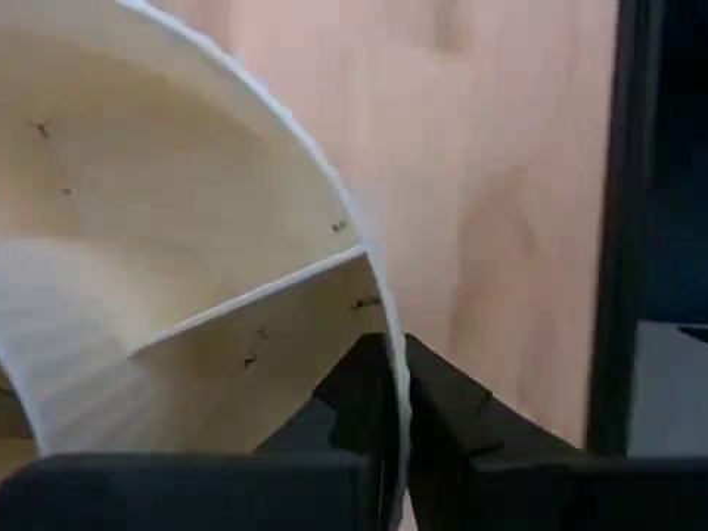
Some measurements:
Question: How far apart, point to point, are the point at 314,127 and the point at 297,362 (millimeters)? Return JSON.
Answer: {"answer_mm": 101}

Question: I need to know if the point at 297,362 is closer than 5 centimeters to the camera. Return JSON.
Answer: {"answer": false}

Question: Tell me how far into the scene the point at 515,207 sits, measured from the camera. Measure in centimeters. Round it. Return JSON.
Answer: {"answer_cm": 20}

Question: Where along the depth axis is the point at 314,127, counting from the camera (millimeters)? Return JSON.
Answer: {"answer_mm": 183}

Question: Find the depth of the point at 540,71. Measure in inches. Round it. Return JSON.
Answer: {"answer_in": 8}

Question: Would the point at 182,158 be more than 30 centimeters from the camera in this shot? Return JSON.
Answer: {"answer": false}

